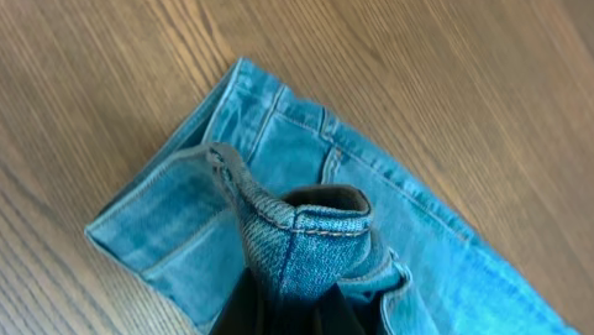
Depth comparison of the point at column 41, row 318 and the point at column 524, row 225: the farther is the point at column 524, row 225.
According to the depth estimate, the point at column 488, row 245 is 14.6 inches from the camera.
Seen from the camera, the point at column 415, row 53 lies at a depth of 14.6 inches.
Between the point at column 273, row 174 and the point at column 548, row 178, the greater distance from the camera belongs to the point at column 548, row 178.
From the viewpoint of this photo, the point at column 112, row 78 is 11.1 inches away.
